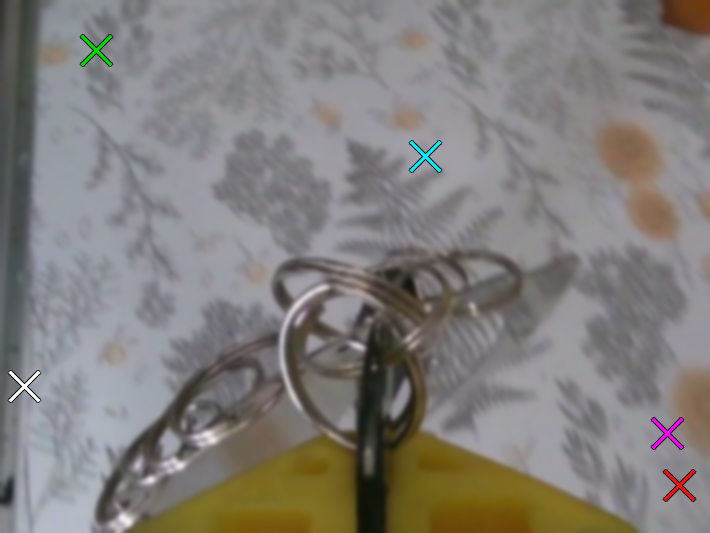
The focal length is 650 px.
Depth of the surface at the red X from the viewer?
The camera is separated from the surface at the red X by 300 mm.
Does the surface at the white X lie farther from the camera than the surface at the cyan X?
no
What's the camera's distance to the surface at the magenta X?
The distance from the camera to the surface at the magenta X is 309 mm.
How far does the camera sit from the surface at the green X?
Seen from the camera, the surface at the green X lies at a depth of 349 mm.
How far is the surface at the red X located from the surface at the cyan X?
A straight line from the surface at the red X to the surface at the cyan X would be 199 mm long.
